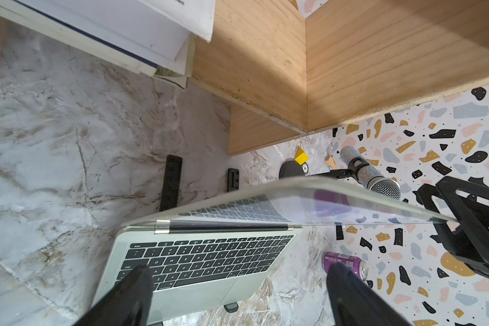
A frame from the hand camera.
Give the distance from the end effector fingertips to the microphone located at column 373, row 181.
14.4 inches.
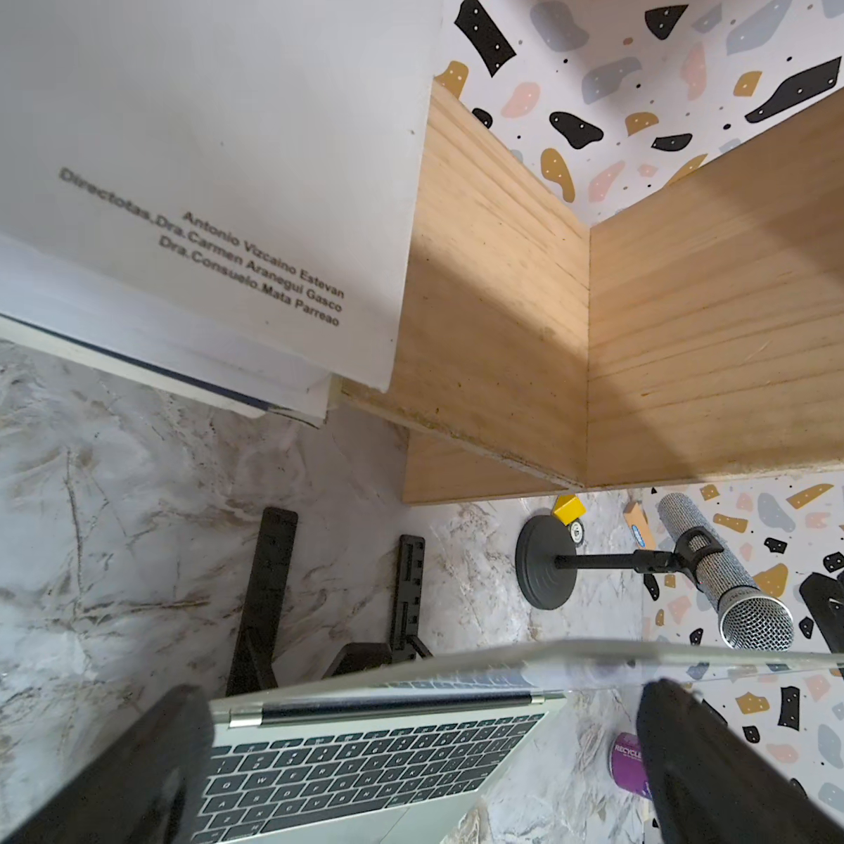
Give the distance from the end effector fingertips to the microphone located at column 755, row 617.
14.4 inches.
